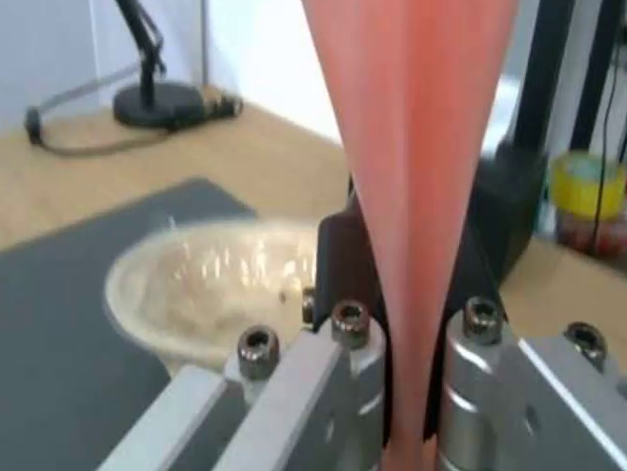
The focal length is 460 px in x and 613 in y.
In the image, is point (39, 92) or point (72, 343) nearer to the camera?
point (72, 343)

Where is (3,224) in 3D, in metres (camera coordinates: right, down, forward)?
(-0.341, -0.010, 0.533)

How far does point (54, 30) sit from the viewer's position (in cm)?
109.0

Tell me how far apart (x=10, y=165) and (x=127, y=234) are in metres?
0.22

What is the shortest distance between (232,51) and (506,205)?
625 mm

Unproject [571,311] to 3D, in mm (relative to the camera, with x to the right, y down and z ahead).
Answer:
(283, 62, 491)

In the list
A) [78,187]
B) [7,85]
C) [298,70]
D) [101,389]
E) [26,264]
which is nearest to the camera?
[101,389]

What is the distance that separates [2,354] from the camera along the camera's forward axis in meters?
0.40

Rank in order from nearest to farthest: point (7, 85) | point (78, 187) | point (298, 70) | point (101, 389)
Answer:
point (101, 389)
point (78, 187)
point (298, 70)
point (7, 85)

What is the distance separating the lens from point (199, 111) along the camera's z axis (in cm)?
78.5

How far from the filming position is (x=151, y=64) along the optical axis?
78.3cm

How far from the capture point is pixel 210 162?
693 mm

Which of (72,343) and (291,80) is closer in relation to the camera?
(72,343)

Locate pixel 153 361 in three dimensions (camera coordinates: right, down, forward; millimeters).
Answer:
(-135, 80, 410)

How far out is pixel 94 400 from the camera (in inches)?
14.91

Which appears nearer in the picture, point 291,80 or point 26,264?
point 26,264

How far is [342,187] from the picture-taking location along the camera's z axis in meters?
0.67

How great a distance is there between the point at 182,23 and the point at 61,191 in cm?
46.4

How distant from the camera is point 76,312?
44.5 centimetres

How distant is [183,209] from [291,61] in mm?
330

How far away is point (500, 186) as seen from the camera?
476 mm

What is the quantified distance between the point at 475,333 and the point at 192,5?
94.7cm

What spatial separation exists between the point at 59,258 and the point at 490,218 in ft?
1.47
